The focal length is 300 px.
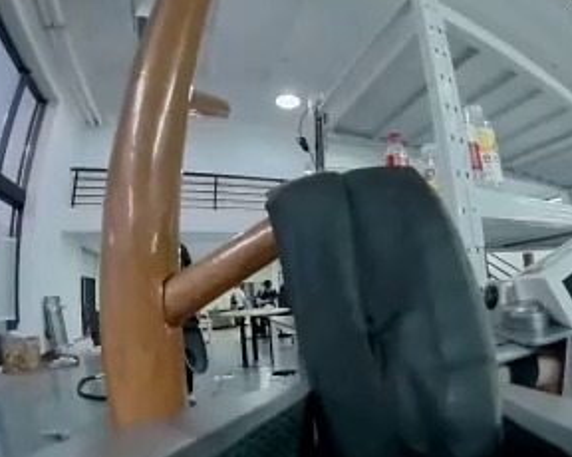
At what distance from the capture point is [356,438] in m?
0.081

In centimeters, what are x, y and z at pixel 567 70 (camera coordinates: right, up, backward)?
(228.6, 146.3, -166.6)

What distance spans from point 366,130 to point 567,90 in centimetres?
72.2

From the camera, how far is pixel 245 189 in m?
6.281

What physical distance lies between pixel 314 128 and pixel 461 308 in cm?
101.1

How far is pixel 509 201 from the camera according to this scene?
0.424 metres

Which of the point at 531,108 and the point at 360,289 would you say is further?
the point at 531,108

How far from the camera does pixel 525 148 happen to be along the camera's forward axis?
1.061 meters

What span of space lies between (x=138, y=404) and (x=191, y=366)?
2860 millimetres

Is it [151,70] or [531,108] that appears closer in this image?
[151,70]

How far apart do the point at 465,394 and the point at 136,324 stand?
0.401 ft

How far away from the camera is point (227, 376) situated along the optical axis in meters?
3.663

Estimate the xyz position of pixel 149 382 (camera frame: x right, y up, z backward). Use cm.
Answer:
(-5.8, -6.0, -11.6)

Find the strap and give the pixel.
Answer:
(390, 334)

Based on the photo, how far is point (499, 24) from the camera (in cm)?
147.2

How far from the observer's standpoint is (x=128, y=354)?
4.63 inches

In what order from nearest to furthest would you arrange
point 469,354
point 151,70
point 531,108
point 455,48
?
point 469,354
point 151,70
point 455,48
point 531,108

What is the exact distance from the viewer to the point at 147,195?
0.132 metres
